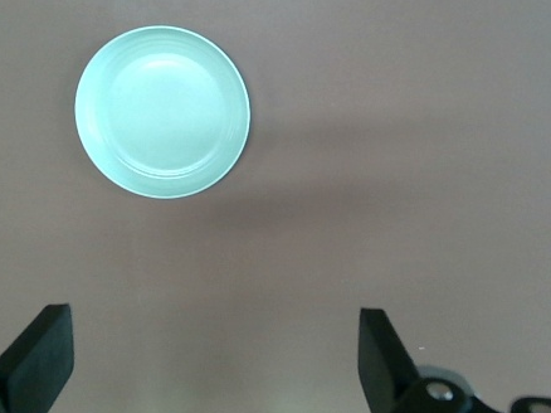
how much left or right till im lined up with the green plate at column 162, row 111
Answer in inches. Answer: left by 3.6
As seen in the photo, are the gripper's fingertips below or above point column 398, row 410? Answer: above
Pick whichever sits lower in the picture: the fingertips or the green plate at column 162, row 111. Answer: the fingertips
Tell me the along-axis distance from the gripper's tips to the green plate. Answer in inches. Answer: 16.5
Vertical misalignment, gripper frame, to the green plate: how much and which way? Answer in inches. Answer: up by 1.8
